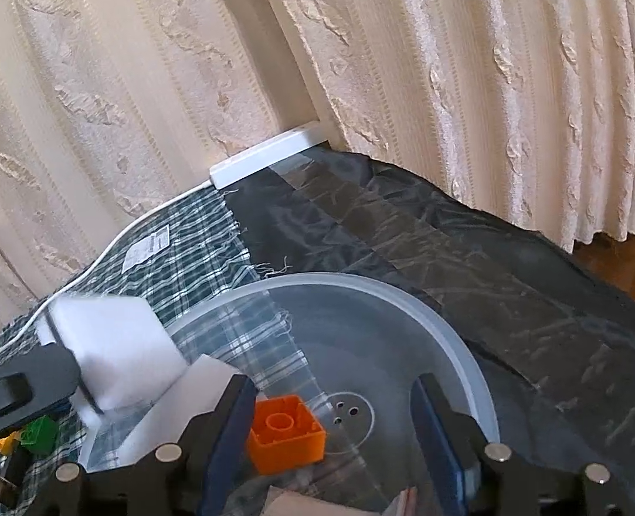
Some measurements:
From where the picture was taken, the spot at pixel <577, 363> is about 140 millimeters away.
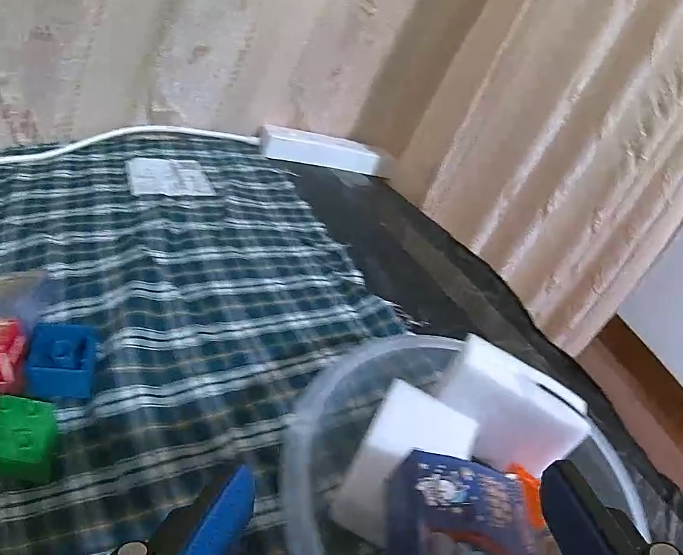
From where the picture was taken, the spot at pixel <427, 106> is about 519 millimeters away.
